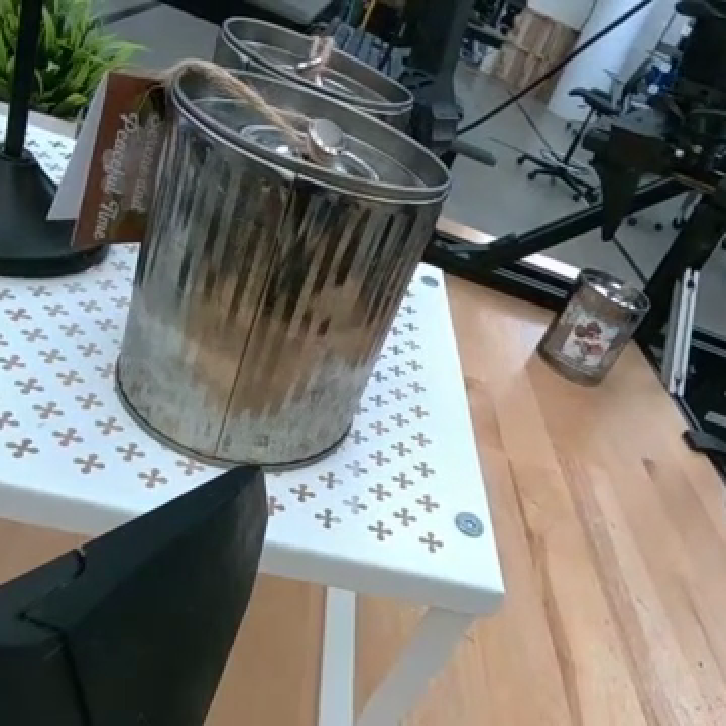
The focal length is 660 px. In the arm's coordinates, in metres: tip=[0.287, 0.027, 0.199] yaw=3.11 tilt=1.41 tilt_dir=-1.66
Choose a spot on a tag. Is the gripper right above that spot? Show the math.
Tag: pixel (107, 184)
Spot straight below the gripper: (361, 720)
Offset right in the image ≈ -0.102 m
Offset up in the image ≈ 0.091 m
Image right, in the arm's axes = (cos(yaw), sin(yaw)) = (cos(3.11), sin(3.11)) = (-1.000, 0.032)
Image up, in the arm's axes = (-sin(yaw), cos(yaw)) = (-0.032, -1.000)
Move = offset right * image right + offset up * image up = -0.102 * (-1.000, 0.032) + 0.091 * (-0.032, -1.000) = (0.099, -0.094) m
Target = tip + move = (0.287, 0.027) + (0.099, -0.094) = (0.386, -0.067) m
Distance to move = sqrt(0.099^2 + (-0.094)^2) = 0.137 m
Lined up (within 0.02 m)? 0.137 >= 0.02, so no
